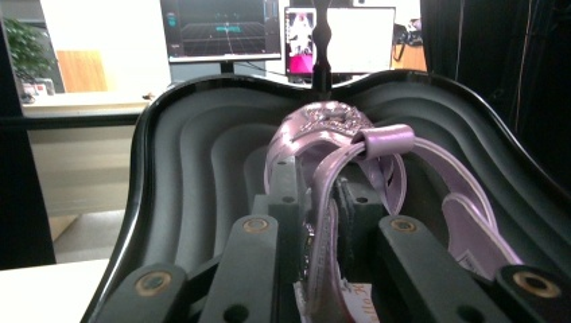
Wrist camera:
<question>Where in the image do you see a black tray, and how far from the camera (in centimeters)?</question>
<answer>(187, 167), 19 cm</answer>
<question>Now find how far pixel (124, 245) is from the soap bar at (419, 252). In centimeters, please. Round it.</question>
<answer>Soap bar not found.</answer>
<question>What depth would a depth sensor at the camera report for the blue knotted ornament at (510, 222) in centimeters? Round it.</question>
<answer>Not in frame.</answer>
